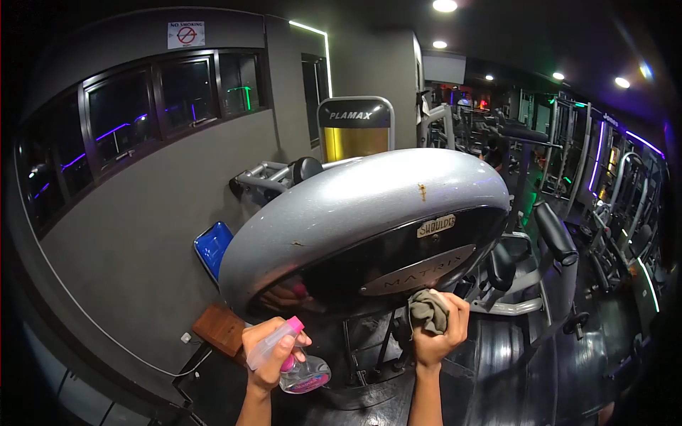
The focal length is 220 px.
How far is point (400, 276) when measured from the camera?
24.4 centimetres

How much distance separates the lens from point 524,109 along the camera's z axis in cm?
415.5

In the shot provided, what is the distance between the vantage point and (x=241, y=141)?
147.4cm

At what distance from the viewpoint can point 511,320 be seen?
4.157ft

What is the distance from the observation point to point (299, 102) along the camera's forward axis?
1.970m

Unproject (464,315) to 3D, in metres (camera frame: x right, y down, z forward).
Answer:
(0.179, 0.141, 0.257)

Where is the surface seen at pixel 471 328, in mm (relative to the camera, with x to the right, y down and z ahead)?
(1035, 868, 1333)

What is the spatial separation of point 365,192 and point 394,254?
0.789 ft

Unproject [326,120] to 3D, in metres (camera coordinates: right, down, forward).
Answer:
(-0.114, -0.797, 1.648)

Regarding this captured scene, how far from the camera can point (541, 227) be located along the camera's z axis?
1.081 metres

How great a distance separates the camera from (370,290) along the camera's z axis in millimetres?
246

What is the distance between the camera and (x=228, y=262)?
260 mm

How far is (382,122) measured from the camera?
4.892 ft
